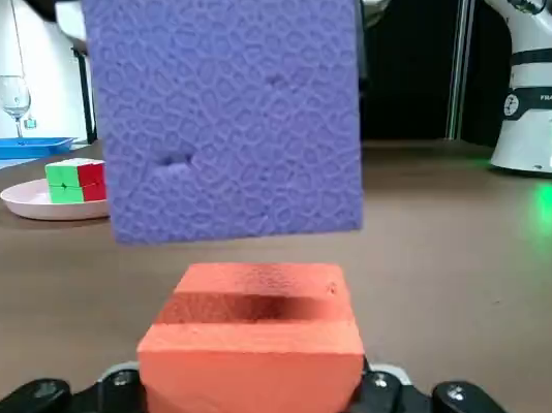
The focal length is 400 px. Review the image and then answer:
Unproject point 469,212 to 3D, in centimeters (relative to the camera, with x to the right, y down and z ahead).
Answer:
(22.7, 0.7, 46.3)

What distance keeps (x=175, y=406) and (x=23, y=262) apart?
28.6 cm

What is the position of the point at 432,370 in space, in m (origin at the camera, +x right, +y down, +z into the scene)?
(0.076, 0.079, 0.191)

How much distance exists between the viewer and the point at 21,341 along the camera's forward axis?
0.219 m

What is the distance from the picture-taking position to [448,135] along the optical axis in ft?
4.398

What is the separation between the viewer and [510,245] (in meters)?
0.355

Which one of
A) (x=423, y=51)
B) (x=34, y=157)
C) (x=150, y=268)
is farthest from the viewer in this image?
(x=423, y=51)

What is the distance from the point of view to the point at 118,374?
0.352ft

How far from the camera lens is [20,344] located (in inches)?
8.51

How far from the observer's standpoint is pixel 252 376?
98mm

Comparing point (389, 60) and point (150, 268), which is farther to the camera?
point (389, 60)

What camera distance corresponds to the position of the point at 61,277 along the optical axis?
0.980 ft

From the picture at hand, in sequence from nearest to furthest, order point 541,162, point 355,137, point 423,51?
point 355,137, point 541,162, point 423,51

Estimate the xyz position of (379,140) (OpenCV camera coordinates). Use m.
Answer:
(0.342, -0.216, 1.314)

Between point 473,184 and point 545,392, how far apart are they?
19.38 inches

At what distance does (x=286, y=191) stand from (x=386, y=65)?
1325 mm

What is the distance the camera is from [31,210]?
1.413 ft

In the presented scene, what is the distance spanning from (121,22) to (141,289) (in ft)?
0.733

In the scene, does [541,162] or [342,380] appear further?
[541,162]

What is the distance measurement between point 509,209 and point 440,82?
0.954 m

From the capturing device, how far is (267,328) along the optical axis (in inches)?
4.20

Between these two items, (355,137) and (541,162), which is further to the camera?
(541,162)

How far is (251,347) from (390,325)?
154 mm
